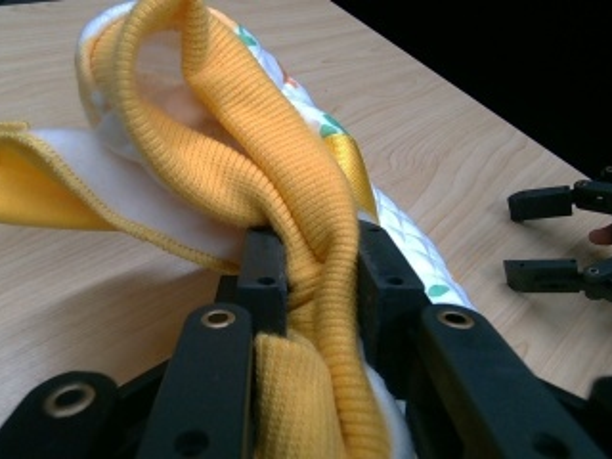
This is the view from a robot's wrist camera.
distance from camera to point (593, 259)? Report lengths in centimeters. around 33.5 centimeters
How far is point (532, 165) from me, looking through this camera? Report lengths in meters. around 0.401 meters
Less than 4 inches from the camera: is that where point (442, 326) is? yes
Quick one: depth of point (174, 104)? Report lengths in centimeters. around 9.8 centimeters
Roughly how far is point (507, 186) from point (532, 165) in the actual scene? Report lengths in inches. around 2.2 inches
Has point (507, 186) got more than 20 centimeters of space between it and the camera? yes
